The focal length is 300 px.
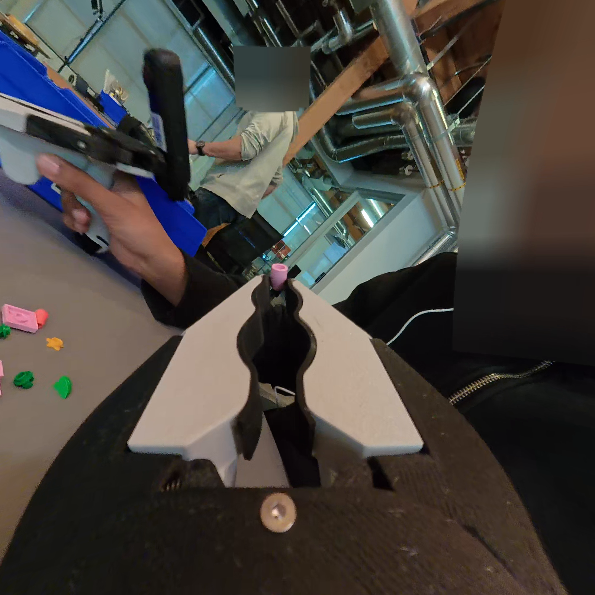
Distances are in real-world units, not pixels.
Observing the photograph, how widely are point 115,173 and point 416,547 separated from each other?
1.145ft

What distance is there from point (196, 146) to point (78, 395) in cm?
196.7

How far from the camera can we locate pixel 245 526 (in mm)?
47

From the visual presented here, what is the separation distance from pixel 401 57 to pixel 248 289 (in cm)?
307.1

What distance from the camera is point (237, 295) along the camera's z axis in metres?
0.114

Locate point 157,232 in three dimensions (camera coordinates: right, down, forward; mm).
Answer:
(-148, -67, 305)

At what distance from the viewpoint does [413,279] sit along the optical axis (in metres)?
0.383

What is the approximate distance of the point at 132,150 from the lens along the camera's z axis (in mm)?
263

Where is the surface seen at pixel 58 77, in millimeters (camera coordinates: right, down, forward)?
(-978, -892, 1200)

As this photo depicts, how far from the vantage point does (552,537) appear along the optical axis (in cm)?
17.3

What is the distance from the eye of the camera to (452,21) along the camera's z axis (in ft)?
7.212

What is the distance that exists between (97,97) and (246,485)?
2.376 m

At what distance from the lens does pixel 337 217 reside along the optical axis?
4.189m

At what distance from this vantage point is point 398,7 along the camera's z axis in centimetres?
223.9

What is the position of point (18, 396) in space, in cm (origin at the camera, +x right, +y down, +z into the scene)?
(-13.5, 4.8, 13.5)

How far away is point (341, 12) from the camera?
246.0 centimetres

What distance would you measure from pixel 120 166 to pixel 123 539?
29.7 centimetres

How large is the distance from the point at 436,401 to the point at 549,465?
0.193 m
